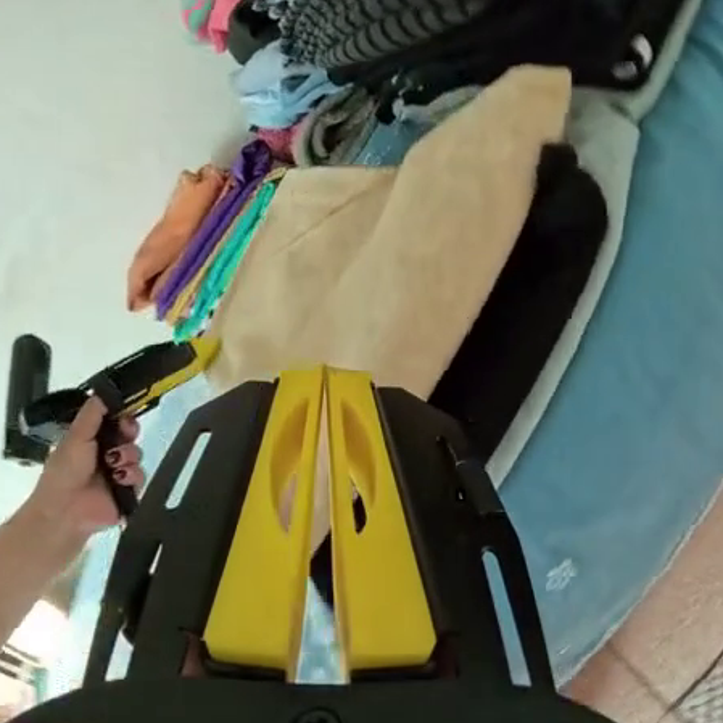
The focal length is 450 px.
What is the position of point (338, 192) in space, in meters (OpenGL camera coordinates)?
(-0.018, 0.150, -0.386)

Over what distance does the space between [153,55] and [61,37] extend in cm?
23.1

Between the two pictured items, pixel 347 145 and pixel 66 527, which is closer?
pixel 66 527

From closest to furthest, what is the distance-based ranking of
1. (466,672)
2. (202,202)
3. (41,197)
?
(466,672) → (202,202) → (41,197)

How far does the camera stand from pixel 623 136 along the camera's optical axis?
26.7 centimetres

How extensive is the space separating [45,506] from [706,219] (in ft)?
1.745

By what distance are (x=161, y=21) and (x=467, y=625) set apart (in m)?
1.234

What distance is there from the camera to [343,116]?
2.226 ft

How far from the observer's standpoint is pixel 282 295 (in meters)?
0.404

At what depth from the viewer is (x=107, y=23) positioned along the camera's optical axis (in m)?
0.776

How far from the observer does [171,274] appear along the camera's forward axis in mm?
696

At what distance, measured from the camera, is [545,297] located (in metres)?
0.256

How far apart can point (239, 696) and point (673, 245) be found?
0.331 meters

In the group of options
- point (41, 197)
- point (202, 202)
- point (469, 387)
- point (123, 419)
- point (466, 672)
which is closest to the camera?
point (466, 672)

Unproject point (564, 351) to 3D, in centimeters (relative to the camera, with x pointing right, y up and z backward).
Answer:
(12.0, 0.7, -25.4)

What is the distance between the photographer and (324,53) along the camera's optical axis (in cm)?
45.8

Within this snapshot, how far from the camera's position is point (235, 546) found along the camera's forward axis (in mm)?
70

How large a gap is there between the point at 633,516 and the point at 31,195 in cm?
122.9

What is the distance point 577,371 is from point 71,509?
1.296 ft

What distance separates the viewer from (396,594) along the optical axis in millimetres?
66

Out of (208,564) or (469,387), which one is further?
(469,387)

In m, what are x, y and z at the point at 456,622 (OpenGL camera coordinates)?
(0.015, -0.040, -0.062)

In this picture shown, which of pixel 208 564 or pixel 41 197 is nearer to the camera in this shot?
pixel 208 564
